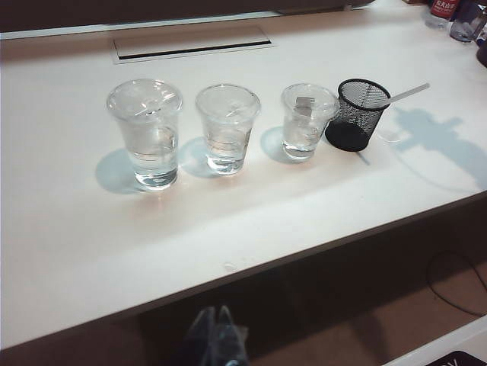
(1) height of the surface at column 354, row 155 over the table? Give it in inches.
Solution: Measured up from the table, the surface at column 354, row 155 is at 0.0 inches.
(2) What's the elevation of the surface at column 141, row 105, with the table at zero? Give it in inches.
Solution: The surface at column 141, row 105 is 5.8 inches above the table.
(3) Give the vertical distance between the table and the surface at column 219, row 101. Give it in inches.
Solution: Relative to the table, the height of the surface at column 219, row 101 is 4.9 inches.
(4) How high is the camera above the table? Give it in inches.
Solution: The camera is 16.8 inches above the table.
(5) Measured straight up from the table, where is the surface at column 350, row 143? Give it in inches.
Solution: Measured up from the table, the surface at column 350, row 143 is at 0.7 inches.
